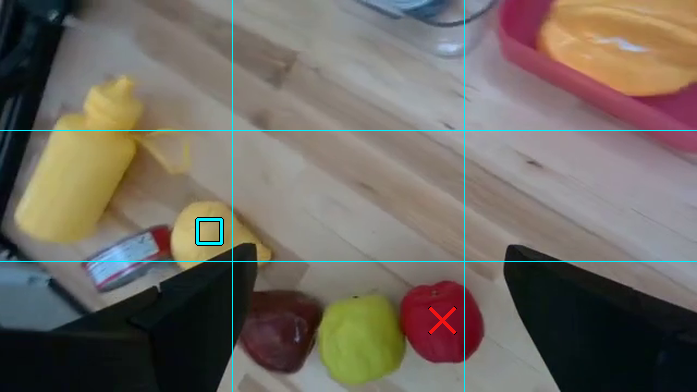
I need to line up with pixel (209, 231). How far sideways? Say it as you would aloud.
One hundred thirty-four millimetres left.
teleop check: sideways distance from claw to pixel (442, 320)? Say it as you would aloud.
Fifty-nine millimetres right.
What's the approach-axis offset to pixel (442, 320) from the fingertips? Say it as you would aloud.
One hundred eighteen millimetres.
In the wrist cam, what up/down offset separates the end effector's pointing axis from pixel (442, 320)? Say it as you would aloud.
One hundred twenty-two millimetres down.
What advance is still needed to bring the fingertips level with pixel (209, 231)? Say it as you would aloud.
One hundred eighty-eight millimetres.
